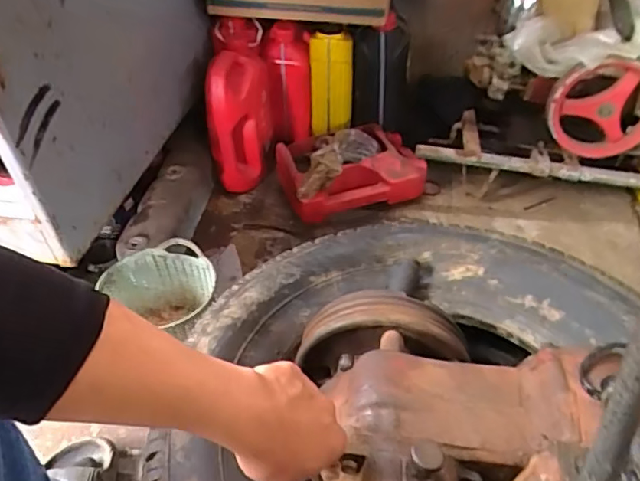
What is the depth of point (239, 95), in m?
1.086
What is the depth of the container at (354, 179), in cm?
114.0
